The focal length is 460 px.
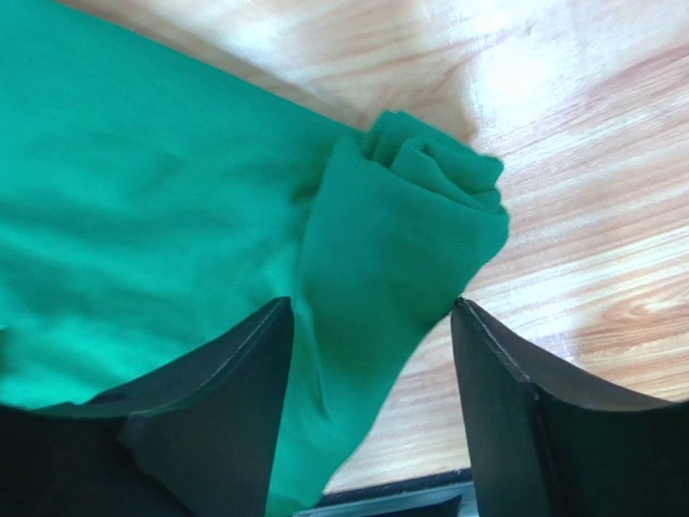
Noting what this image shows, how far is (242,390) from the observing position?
0.319 feet

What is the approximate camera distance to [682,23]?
0.405 feet

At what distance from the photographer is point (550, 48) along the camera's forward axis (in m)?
0.130

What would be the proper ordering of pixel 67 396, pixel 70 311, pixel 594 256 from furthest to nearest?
pixel 67 396 > pixel 70 311 > pixel 594 256

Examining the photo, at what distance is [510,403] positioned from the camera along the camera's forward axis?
0.083 metres

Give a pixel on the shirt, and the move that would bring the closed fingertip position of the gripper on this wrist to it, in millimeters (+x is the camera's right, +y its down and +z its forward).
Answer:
(135, 205), offset (-79, -34, 10)

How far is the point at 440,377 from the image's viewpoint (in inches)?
7.79

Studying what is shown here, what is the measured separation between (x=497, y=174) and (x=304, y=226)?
6.4 centimetres

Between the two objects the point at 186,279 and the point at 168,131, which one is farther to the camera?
the point at 186,279

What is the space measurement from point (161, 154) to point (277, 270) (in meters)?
0.053

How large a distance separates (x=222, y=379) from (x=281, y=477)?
11.4 centimetres

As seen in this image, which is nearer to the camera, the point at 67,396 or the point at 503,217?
the point at 503,217

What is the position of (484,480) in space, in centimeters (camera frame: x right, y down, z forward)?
(3.2, 5.1, 10.4)

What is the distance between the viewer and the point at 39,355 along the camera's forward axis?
0.197m

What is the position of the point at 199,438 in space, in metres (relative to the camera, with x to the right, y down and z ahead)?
(-0.023, 0.029, 0.075)

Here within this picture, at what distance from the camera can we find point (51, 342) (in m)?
0.192

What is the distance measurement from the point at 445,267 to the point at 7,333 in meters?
0.175

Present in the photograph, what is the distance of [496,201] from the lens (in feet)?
0.469
